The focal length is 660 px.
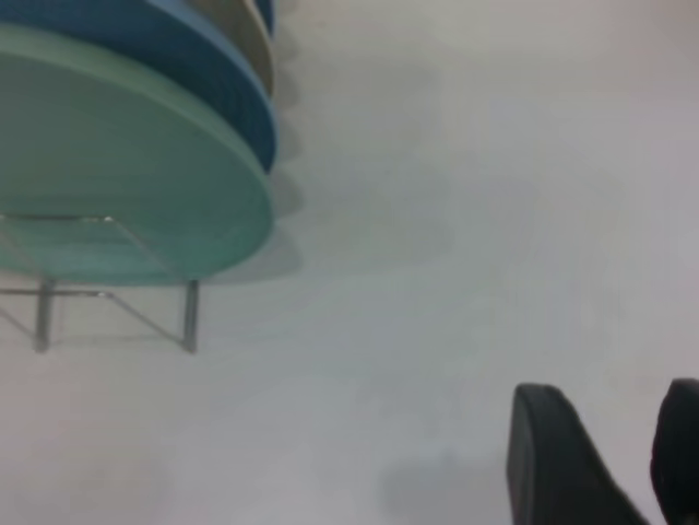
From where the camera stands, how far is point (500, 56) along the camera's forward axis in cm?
46.0

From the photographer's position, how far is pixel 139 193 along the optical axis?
32.0 cm

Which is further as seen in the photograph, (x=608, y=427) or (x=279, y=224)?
(x=279, y=224)

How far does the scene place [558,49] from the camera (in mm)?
462

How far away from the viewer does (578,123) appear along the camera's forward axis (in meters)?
0.44

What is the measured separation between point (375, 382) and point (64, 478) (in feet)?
0.58

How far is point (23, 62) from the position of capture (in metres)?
0.23

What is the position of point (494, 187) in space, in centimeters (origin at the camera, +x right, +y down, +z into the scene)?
(9.6, -5.1, 42.5)

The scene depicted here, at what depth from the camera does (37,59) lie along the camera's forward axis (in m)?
0.22

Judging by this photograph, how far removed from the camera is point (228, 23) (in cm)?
28.6

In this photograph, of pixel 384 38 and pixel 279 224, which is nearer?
pixel 279 224

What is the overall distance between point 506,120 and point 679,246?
0.439ft

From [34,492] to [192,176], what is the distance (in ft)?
0.65

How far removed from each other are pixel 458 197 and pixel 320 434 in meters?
0.17

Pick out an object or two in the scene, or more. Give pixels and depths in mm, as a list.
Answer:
- teal-green plate [119,175]: 307 mm
- rack [191,316]: 392 mm

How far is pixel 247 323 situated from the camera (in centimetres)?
39.2

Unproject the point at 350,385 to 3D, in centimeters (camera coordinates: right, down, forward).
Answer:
(0.4, 6.7, 38.1)

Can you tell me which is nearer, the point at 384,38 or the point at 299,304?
the point at 299,304
